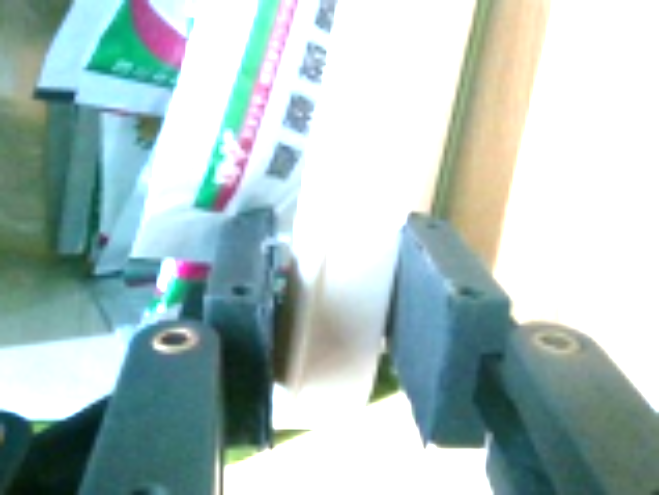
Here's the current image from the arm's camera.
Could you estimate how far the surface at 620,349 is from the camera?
0.108 m
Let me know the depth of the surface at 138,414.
0.057 m
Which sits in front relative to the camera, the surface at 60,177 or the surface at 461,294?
the surface at 461,294
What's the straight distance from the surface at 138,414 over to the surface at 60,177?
0.151 m
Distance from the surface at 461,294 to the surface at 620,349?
0.053 m
